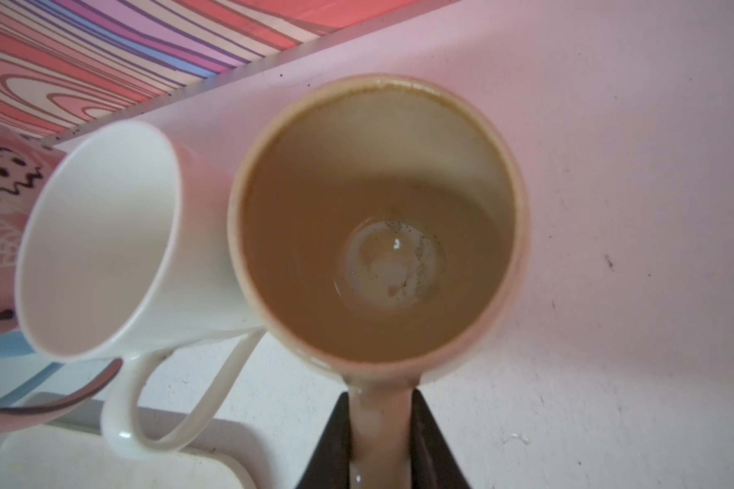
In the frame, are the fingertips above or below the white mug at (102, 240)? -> Below.
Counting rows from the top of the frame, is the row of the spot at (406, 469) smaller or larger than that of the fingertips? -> Larger.
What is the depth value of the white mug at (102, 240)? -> 12.5 centimeters.
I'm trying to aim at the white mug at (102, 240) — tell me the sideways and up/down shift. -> 12.1 centimeters left; 3.4 centimeters up.
